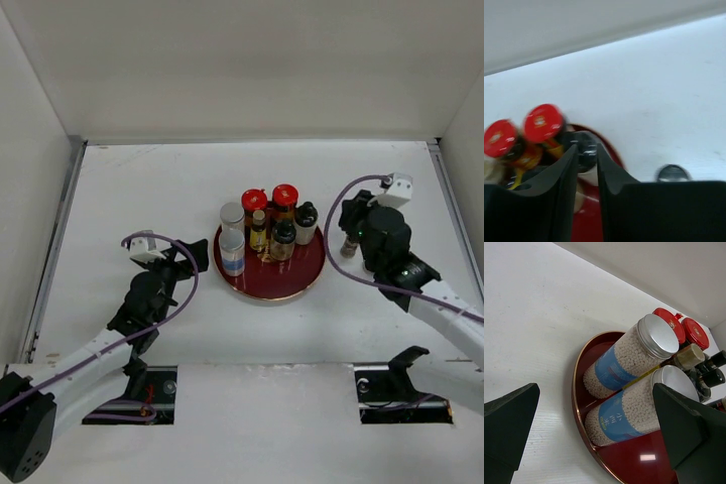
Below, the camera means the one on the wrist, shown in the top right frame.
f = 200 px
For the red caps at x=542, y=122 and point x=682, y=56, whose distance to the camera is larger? point x=682, y=56
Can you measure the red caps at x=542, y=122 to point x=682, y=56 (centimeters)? approximately 35.3 cm
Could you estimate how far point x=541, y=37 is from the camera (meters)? approximately 0.563 m
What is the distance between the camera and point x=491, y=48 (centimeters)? approximately 59.0 cm
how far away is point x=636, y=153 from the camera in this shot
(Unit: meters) approximately 0.379 m
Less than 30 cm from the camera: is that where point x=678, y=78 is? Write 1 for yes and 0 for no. 0
